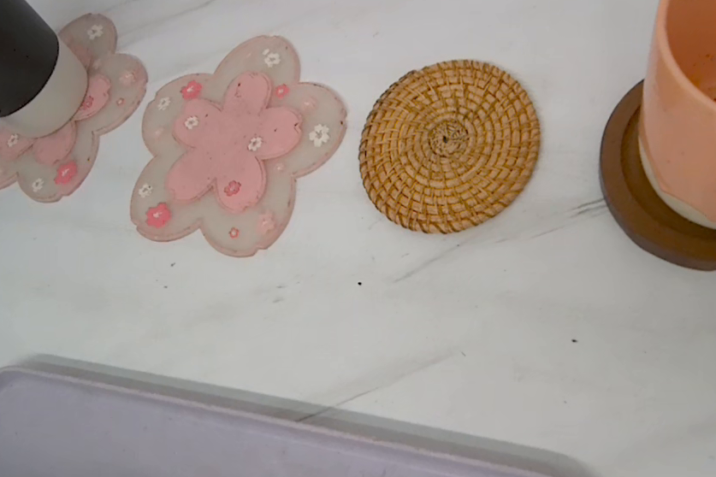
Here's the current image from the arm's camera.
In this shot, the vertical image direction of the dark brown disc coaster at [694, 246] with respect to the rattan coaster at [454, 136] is down.
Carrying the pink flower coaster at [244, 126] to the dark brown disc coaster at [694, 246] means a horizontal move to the right in the frame.
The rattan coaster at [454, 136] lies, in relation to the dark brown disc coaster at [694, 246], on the left side of it in the image.
